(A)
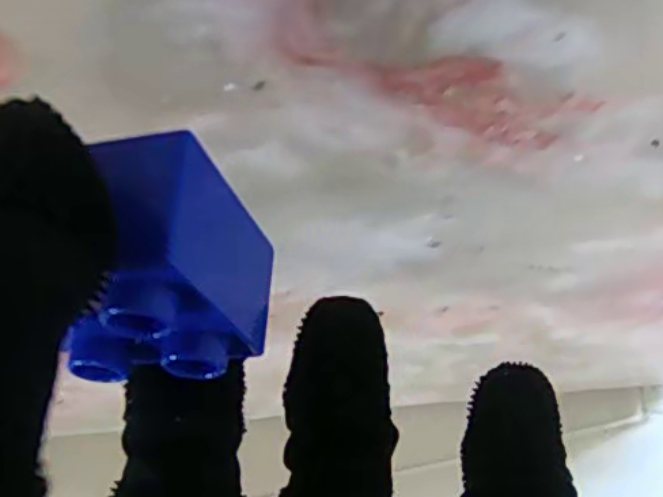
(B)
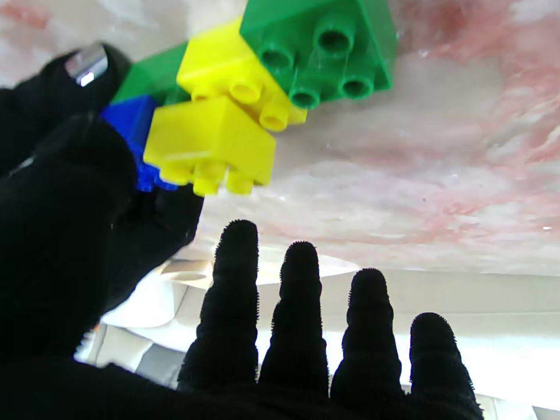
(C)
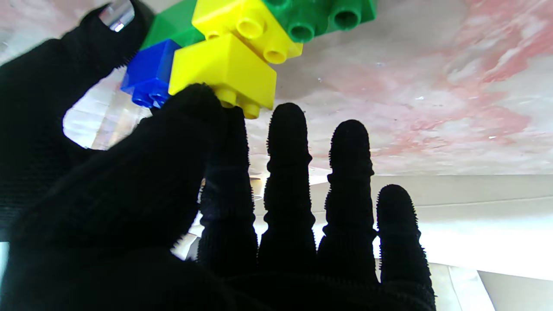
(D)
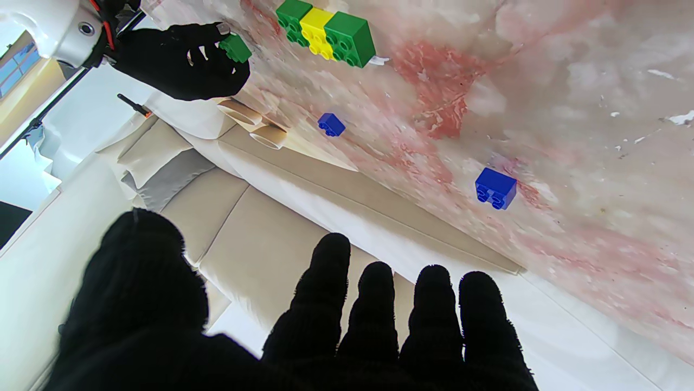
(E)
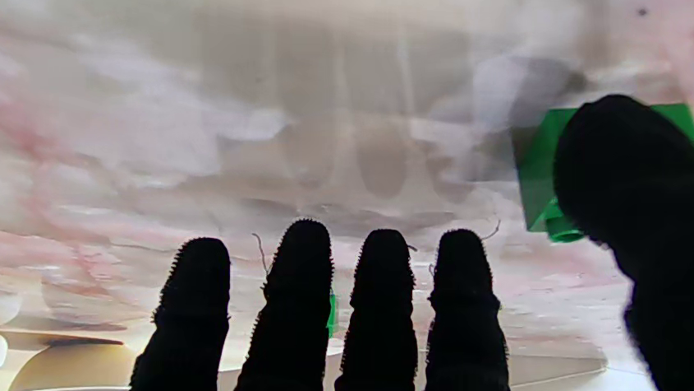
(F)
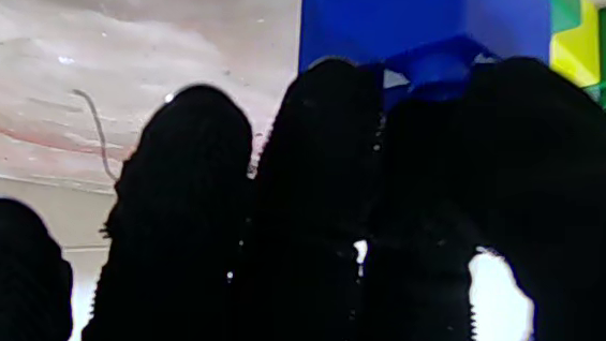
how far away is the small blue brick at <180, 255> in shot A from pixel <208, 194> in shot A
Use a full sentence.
Measured point to point, pixel <208, 194> in shot A and the small blue brick at <180, 255> in shot A are 14 millimetres apart.
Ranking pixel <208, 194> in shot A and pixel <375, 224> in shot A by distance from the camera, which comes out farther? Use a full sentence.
Between pixel <208, 194> in shot A and pixel <375, 224> in shot A, the greater distance from the camera belongs to pixel <375, 224> in shot A.
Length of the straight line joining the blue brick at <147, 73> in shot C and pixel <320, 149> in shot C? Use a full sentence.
From the blue brick at <147, 73> in shot C to pixel <320, 149> in shot C it is 225 millimetres.
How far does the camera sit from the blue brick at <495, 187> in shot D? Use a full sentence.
The depth at the blue brick at <495, 187> in shot D is 275 millimetres.
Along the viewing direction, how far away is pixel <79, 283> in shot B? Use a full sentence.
In camera coordinates, pixel <79, 283> in shot B has a depth of 60 millimetres.
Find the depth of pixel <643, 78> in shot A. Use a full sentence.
From the lens, pixel <643, 78> in shot A is about 153 millimetres away.
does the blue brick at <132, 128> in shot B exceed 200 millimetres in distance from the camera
No.
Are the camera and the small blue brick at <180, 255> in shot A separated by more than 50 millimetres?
Yes.
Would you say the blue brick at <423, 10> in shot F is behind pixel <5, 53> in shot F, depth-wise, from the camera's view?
No.
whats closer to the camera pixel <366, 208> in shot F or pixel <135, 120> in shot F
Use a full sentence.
Of pixel <366, 208> in shot F and pixel <135, 120> in shot F, the lower depth value goes to pixel <366, 208> in shot F.
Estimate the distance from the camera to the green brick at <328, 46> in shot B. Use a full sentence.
From where the picture was taken, the green brick at <328, 46> in shot B is about 82 millimetres away.
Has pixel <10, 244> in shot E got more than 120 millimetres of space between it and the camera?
Yes.
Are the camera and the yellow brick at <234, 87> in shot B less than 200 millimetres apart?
Yes.
